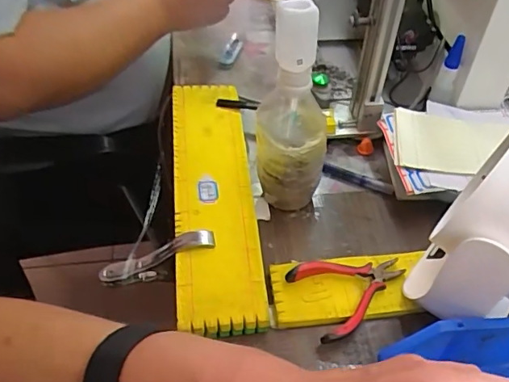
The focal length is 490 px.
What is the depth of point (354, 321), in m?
0.47
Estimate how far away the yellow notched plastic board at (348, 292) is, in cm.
49.0
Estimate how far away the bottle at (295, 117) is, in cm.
49.6
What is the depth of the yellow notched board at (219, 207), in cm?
53.7
